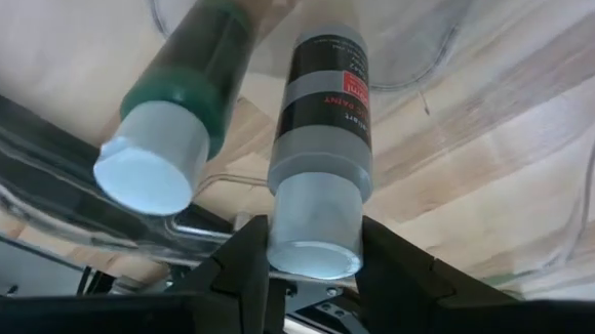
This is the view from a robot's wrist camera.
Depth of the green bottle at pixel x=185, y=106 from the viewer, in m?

approximately 0.095 m

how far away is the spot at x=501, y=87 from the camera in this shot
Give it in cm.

approximately 17.8 cm

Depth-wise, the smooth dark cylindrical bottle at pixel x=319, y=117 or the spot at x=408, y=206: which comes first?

the smooth dark cylindrical bottle at pixel x=319, y=117

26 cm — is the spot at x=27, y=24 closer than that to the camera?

yes

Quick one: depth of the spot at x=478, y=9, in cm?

approximately 15.1 cm

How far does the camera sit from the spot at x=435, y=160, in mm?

approximately 217 mm

